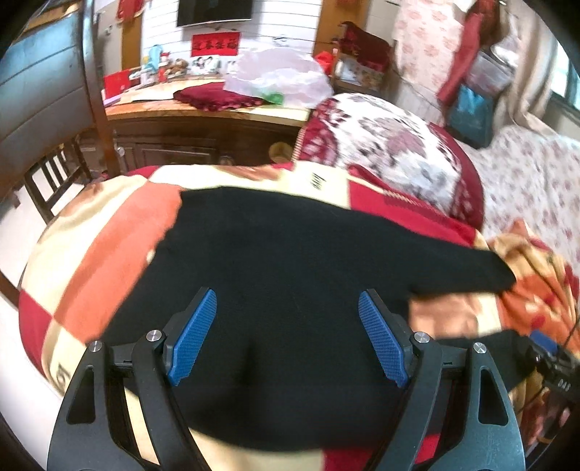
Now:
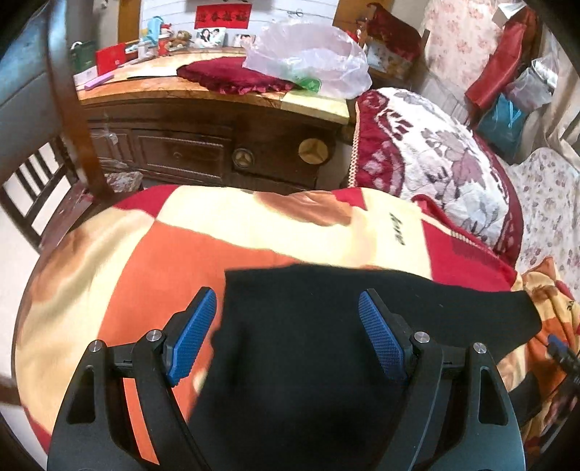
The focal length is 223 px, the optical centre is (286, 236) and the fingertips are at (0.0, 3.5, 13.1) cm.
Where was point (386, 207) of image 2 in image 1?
[312, 169]
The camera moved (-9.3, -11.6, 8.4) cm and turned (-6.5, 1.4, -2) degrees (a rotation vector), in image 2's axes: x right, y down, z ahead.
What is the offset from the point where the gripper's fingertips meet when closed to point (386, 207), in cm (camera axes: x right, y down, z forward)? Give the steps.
Match in image 1: (312, 169)
Lens distortion: too large to triangulate
Estimated depth ~ 27.2 cm
Right of the camera ~ 13.2 cm
Down from the camera ~ -3.9 cm
From the fingertips = (right, down, depth) - fingertips = (13.2, -3.9, 27.2) - (0.0, 3.5, 13.1) = (13.2, -7.4, 14.1) cm
Between the fingers? no
